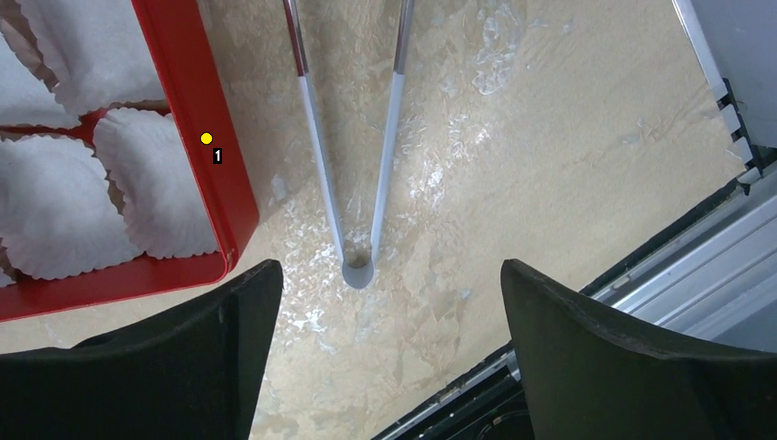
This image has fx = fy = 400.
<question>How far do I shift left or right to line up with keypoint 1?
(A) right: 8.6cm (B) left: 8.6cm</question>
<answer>(B) left: 8.6cm</answer>
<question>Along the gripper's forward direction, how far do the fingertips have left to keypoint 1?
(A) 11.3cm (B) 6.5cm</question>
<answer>(B) 6.5cm</answer>
